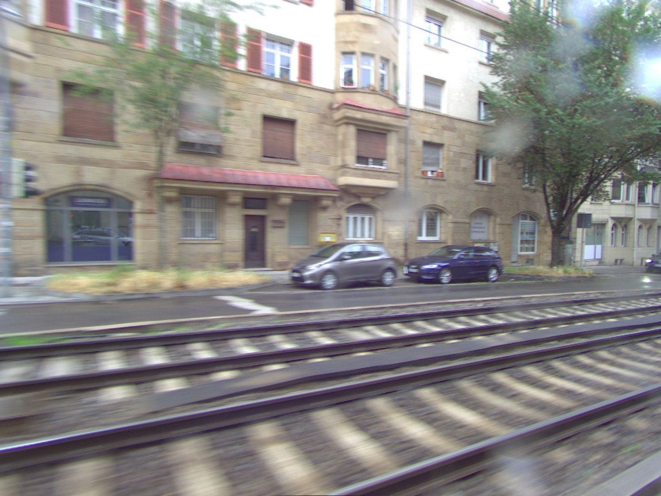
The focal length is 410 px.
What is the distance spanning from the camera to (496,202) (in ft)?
80.1

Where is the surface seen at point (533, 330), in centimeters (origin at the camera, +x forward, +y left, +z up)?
(718, -356, -139)

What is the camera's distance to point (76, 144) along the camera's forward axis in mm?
13234

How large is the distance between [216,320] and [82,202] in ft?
31.6

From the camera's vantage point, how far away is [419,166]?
2135 centimetres

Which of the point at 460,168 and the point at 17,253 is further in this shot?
the point at 460,168

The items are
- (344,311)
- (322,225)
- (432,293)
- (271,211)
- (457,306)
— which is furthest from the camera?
(322,225)

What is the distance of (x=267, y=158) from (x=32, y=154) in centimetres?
793

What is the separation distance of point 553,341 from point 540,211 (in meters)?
22.4

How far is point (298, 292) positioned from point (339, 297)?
1737 mm

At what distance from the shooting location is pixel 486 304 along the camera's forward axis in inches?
389

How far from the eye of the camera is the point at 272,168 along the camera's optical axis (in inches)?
665

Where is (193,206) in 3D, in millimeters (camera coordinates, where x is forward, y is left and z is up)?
(15616, 5278, 1559)

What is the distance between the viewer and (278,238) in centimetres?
1703

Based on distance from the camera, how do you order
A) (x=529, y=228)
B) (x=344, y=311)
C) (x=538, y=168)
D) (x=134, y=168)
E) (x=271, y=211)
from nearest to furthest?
(x=344, y=311) < (x=134, y=168) < (x=271, y=211) < (x=538, y=168) < (x=529, y=228)

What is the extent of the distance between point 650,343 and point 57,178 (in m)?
16.0

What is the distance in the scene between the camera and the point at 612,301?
1228 cm

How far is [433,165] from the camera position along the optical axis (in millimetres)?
21990

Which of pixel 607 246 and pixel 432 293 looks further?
pixel 607 246

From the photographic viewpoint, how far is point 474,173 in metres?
26.7

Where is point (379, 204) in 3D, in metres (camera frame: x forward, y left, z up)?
(19.83, -2.38, 2.03)

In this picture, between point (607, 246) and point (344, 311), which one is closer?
point (344, 311)

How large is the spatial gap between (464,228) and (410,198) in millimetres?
4177
